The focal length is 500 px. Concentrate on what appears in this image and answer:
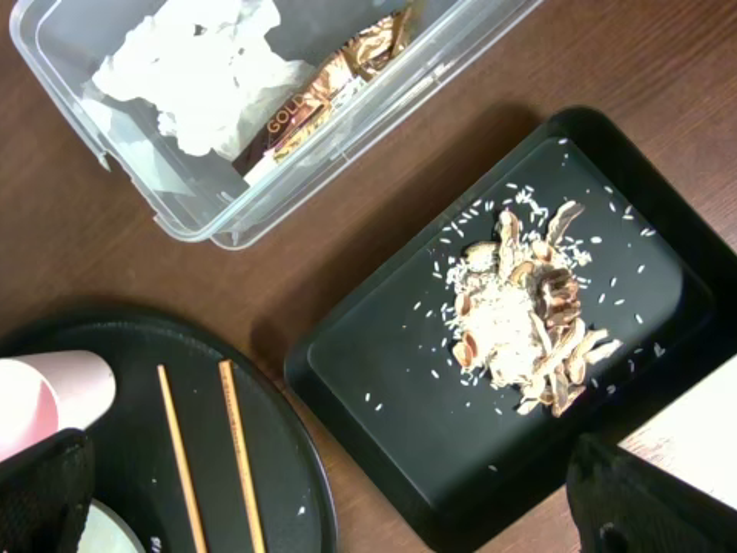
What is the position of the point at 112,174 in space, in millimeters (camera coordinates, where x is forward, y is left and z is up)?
(391, 210, 84)

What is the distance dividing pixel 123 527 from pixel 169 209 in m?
0.274

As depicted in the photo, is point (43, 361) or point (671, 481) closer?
point (671, 481)

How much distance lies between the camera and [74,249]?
1.295 feet

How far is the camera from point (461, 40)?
1.181 ft

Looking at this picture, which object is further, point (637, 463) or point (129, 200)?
point (129, 200)

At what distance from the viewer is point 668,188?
32.3 cm

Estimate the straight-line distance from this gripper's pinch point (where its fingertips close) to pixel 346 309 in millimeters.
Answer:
280

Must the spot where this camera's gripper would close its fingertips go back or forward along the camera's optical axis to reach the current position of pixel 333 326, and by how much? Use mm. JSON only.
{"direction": "forward", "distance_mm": 286}

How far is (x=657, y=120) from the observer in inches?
14.19

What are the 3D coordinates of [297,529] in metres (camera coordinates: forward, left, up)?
(0.384, 0.056, -0.197)

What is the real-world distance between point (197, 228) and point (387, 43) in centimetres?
18.1

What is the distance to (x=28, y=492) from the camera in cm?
7.1

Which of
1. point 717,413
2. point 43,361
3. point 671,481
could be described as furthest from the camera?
point 717,413

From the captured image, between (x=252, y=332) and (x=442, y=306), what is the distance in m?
0.147

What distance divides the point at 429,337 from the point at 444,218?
8.8cm

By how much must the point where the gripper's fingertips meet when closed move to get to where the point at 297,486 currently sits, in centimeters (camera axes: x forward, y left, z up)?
(28.7, 4.7, -12.8)

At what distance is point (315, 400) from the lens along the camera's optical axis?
36.4 centimetres

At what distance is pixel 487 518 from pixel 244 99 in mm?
343

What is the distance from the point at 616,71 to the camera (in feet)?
1.184

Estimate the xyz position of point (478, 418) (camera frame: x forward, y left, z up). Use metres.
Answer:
(0.374, -0.080, -0.105)

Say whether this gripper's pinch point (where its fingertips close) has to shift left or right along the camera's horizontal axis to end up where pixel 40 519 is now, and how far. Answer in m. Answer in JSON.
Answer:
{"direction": "left", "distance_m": 0.044}

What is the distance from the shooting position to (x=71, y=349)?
390 mm

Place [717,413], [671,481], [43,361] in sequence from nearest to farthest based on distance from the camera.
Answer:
[671,481] < [43,361] < [717,413]

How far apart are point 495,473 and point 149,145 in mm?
348

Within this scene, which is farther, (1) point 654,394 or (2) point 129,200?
(2) point 129,200

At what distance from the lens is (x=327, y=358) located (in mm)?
380
